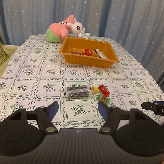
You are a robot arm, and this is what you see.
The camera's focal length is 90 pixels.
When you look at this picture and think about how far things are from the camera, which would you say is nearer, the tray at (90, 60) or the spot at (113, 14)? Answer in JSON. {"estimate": "tray at (90, 60)"}
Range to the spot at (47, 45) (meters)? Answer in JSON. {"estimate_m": 0.536}
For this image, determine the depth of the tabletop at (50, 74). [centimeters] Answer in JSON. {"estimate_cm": 36.2}
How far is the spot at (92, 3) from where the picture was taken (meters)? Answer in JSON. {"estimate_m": 0.601}
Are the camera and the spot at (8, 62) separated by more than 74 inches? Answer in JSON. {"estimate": false}
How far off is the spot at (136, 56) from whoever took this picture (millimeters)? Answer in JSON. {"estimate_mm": 946}
